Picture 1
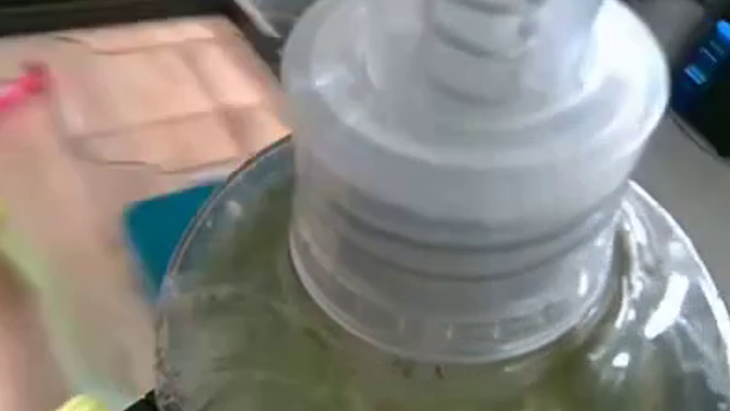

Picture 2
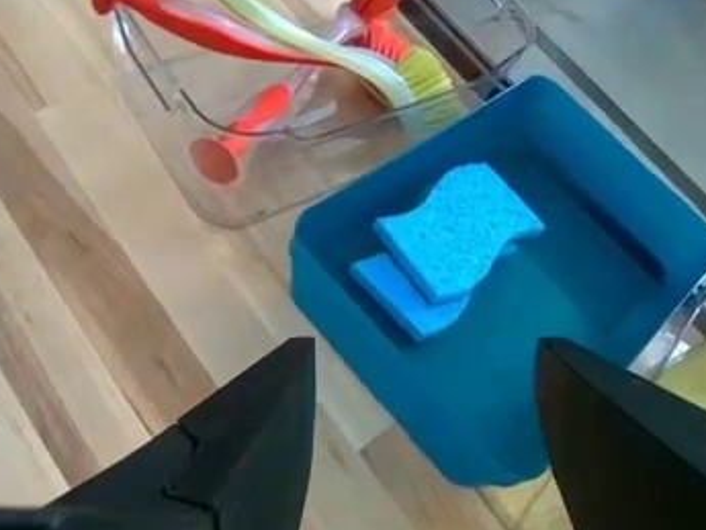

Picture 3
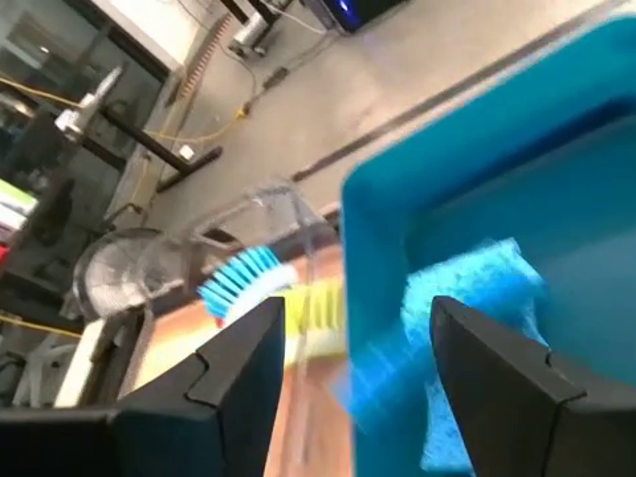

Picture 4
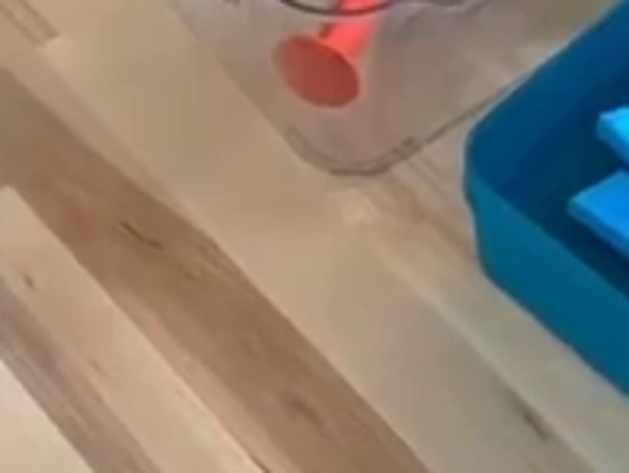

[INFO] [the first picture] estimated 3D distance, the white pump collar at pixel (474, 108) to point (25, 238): 0.514 metres
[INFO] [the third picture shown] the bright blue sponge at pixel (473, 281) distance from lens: 0.220 metres
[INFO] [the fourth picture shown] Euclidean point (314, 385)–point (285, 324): 0.027 metres
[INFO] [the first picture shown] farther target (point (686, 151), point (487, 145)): point (686, 151)
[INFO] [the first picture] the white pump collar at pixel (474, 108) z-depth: 0.064 metres
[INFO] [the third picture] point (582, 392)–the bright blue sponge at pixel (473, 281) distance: 0.166 metres
